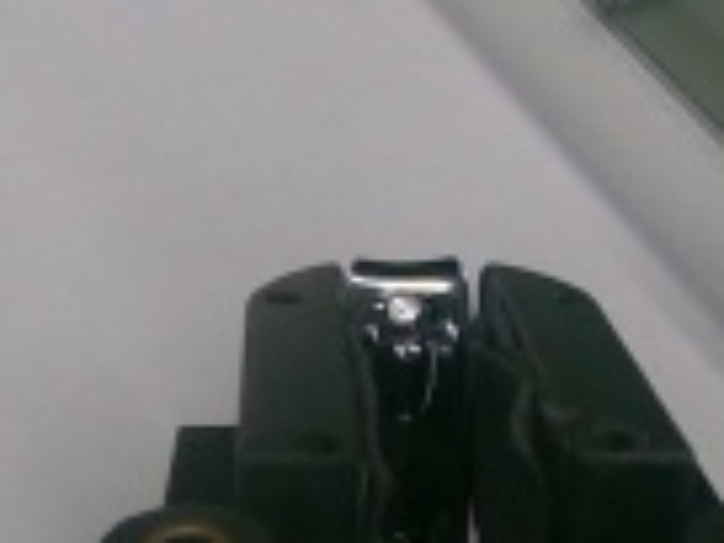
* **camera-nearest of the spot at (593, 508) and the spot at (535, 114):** the spot at (593, 508)
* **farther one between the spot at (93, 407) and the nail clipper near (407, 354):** the spot at (93, 407)
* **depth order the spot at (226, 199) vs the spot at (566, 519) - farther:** the spot at (226, 199)
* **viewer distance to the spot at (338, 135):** 16 cm
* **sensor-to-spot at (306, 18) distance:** 17 cm
